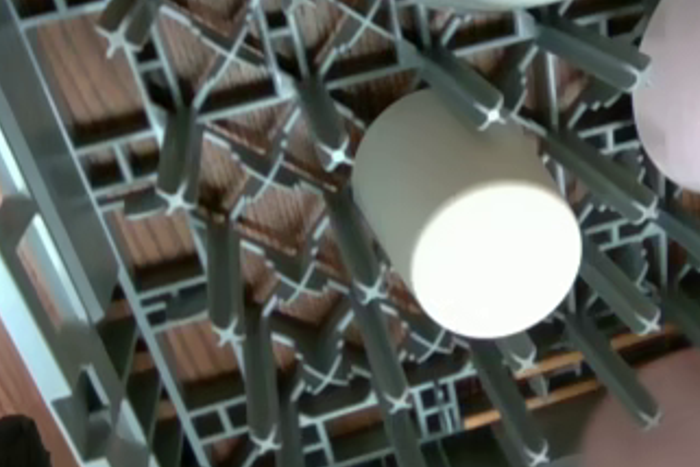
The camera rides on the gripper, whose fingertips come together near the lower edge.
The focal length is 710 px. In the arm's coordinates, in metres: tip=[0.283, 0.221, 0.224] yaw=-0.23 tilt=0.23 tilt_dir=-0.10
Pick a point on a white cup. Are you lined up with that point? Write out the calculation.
White cup: at (465, 210)
Spot straight below the gripper: (266, 73)
Offset right in the image ≈ 0.051 m
Offset up in the image ≈ -0.021 m
Image right, in the arm's axes = (cos(yaw), sin(yaw)) = (cos(-0.23), sin(-0.23)) = (0.974, -0.228)
Image up, in the arm's axes = (-sin(yaw), cos(yaw)) = (0.228, 0.974)
Move = offset right × image right + offset up × image up = 0.051 × (0.974, -0.228) + (-0.021) × (0.228, 0.974) = (0.045, -0.032) m
Target = tip + move = (0.283, 0.221) + (0.045, -0.032) = (0.328, 0.189) m
Distance to move = √(0.045² + (-0.032)²) = 0.055 m
Lined up (within 0.02 m)? 0.055 ≥ 0.02, so no
